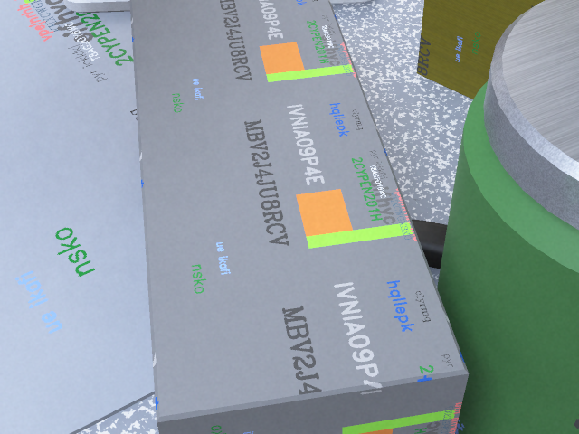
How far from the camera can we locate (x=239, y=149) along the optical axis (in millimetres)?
230

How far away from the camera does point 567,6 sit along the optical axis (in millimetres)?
191

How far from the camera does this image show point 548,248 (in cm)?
16.6

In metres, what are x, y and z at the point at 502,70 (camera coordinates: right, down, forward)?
(0.044, -0.030, 0.175)

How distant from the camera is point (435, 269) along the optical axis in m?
0.292

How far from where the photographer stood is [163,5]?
0.281 metres

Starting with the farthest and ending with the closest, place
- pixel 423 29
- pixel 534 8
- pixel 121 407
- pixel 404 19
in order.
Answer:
pixel 404 19, pixel 423 29, pixel 121 407, pixel 534 8

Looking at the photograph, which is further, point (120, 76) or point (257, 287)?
point (120, 76)

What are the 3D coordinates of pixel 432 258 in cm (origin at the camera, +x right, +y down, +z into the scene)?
(4.8, 1.4, 28.4)

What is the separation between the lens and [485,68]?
34.2 centimetres

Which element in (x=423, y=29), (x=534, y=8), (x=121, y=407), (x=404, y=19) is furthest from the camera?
(x=404, y=19)

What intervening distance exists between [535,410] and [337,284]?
55 millimetres

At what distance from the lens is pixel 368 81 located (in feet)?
1.204

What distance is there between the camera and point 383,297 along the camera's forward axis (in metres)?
0.194

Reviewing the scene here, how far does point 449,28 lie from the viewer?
1.124 ft

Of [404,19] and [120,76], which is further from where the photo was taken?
[404,19]

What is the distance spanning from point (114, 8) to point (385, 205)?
0.784 feet

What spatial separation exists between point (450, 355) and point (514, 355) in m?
0.019

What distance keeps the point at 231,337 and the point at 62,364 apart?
10.0cm

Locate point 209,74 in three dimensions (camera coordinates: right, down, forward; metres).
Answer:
(-0.024, -0.043, 0.254)

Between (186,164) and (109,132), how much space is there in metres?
0.128

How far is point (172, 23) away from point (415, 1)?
0.572 ft
